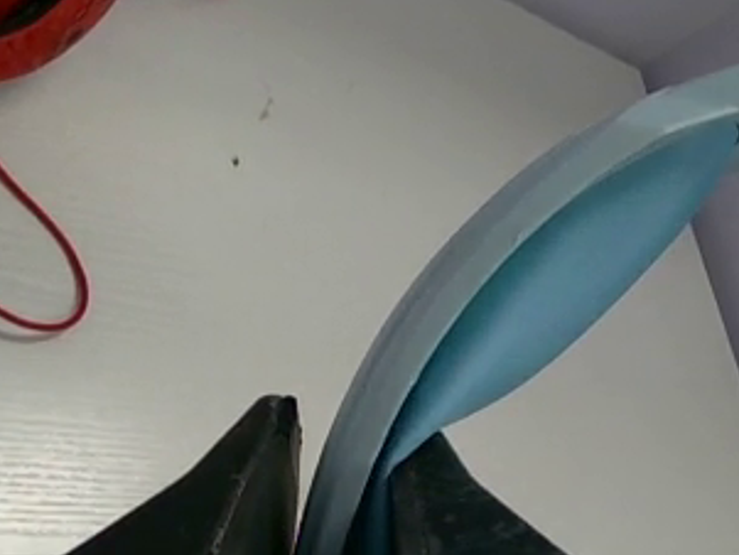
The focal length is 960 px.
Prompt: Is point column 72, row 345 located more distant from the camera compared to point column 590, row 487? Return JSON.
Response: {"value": false}

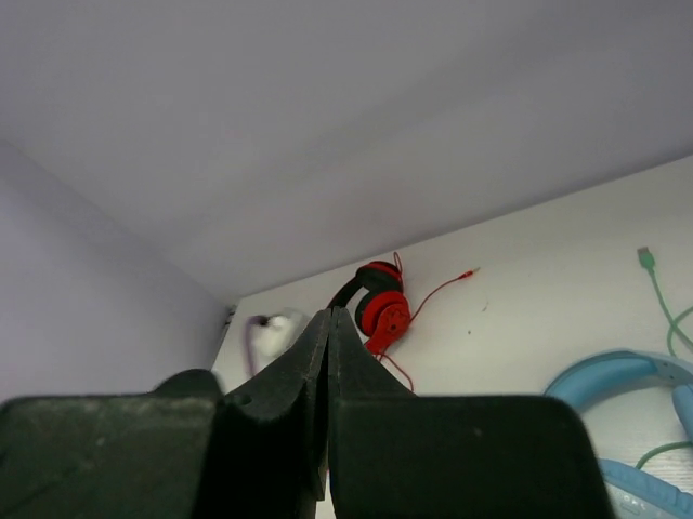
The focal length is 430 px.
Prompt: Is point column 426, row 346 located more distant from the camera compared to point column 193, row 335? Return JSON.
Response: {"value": false}

